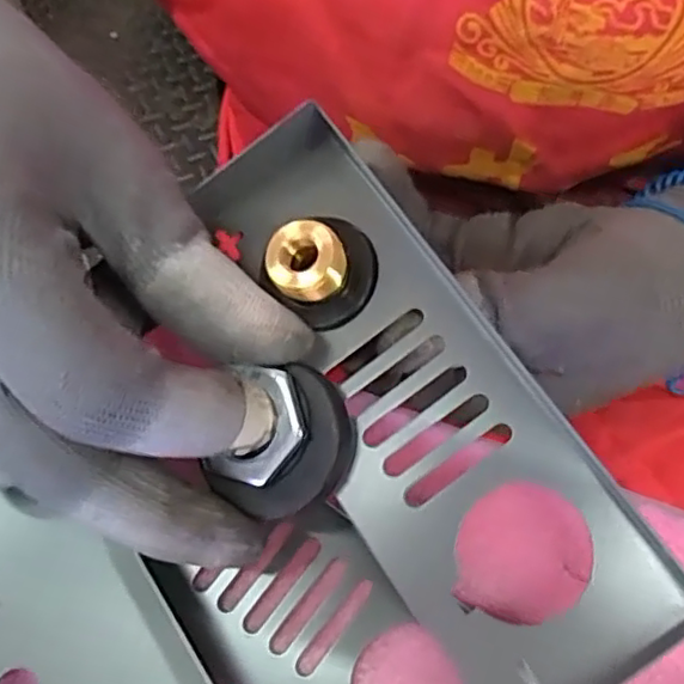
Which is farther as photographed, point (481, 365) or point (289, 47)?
point (289, 47)

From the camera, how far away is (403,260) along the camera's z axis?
185mm

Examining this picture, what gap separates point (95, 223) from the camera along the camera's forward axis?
167 millimetres

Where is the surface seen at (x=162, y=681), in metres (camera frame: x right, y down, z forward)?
(-0.042, 0.081, 0.172)

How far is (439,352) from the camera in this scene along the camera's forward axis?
17.5 cm

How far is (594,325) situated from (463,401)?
1.88 inches

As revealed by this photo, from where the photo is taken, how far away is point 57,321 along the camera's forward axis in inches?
5.38

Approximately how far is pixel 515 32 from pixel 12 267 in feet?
0.511

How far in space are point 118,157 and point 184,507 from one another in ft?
0.257

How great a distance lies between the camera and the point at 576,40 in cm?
20.8

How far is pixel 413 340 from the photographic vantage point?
0.587 ft

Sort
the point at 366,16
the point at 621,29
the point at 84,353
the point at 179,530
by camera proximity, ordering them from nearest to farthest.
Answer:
the point at 84,353 → the point at 179,530 → the point at 621,29 → the point at 366,16

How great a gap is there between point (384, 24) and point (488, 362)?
11.7cm

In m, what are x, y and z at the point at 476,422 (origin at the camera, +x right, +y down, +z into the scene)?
(0.033, 0.020, 0.168)

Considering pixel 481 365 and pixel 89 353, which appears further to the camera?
pixel 481 365

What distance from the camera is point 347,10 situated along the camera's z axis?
230 mm

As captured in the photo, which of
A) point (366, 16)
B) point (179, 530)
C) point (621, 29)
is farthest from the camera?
point (366, 16)

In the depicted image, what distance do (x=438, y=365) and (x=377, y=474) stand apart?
0.099 ft

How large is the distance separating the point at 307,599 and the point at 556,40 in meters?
0.173

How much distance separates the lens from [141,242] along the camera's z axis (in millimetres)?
169

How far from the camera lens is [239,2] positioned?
0.801 feet

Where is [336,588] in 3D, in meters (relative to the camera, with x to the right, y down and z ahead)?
(0.000, 0.068, 0.194)

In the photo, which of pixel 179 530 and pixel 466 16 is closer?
pixel 179 530
